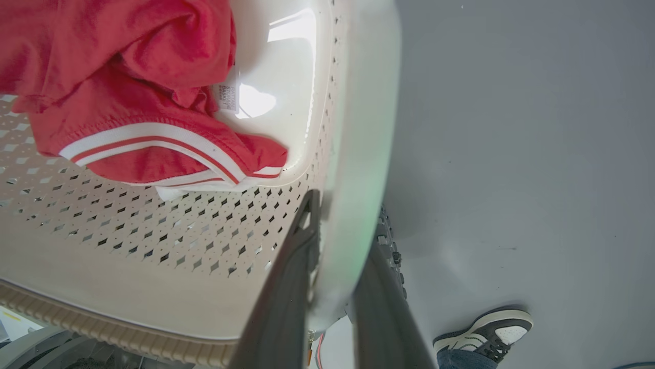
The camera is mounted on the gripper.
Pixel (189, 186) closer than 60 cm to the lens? Yes
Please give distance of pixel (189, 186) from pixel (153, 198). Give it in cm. The distance is about 4.3 cm.
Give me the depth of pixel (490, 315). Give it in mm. Roughly 544 mm.
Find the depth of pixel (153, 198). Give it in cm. 25.8 cm or so.
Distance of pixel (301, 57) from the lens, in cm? Pixel (301, 57) sits about 23.9 cm away.
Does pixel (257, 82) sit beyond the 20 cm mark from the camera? Yes
